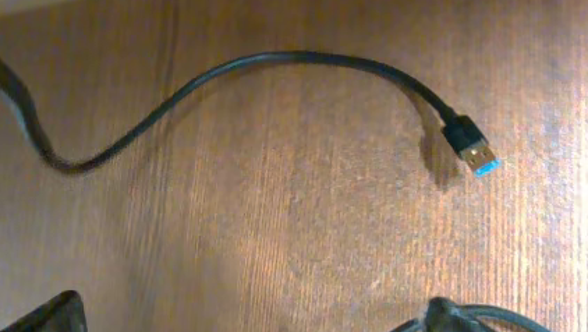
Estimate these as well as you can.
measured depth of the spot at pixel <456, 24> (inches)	10
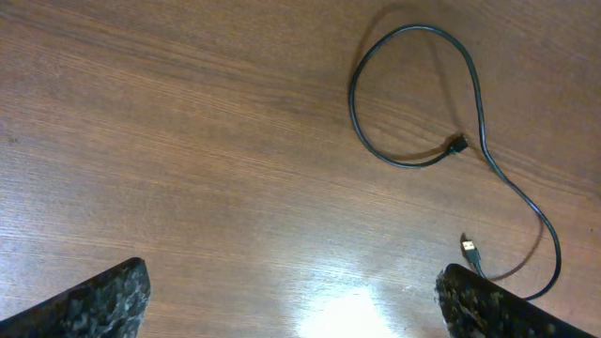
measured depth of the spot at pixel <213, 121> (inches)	12
